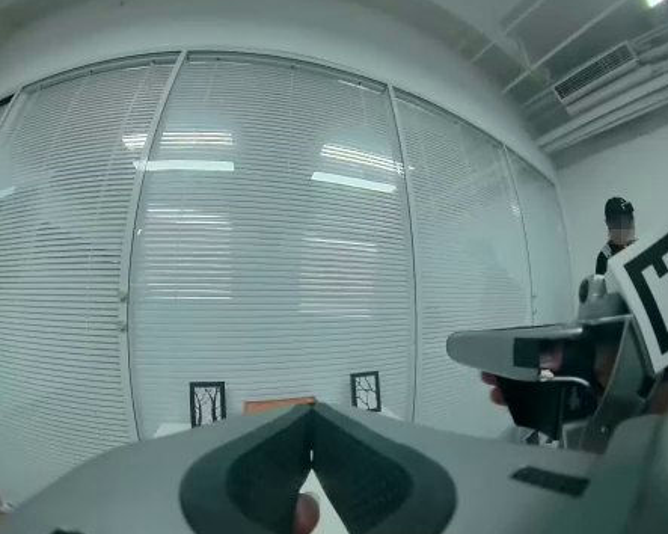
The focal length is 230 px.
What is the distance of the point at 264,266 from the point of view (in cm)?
74.2

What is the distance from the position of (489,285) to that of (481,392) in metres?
0.579

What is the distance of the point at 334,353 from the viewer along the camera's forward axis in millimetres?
768

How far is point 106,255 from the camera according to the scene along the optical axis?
557 millimetres

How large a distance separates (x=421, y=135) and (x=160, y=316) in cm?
147.9

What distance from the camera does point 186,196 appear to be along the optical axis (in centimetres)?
69.0

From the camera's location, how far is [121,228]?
1.935 feet

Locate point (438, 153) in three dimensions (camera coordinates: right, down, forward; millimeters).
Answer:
(585, -644, 1185)

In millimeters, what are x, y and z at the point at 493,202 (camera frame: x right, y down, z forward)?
(1014, -423, 1300)

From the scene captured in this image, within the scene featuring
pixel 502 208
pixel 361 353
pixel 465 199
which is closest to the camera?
pixel 361 353

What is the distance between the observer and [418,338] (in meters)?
0.890

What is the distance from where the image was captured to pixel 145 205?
63.4 centimetres

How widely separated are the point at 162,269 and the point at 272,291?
37.5 cm

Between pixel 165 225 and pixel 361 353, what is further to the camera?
pixel 361 353

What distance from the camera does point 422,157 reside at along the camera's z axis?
1125mm

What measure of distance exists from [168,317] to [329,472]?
74.4 centimetres

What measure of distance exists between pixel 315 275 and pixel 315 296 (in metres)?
0.075

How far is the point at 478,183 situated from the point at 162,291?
5.559 feet

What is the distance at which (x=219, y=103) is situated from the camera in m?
0.797

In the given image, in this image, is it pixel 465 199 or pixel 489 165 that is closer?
pixel 465 199

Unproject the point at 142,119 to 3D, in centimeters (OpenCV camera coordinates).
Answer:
(-75.4, -62.7, 67.1)

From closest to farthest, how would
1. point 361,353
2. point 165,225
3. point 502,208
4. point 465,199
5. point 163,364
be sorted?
point 163,364, point 165,225, point 361,353, point 465,199, point 502,208
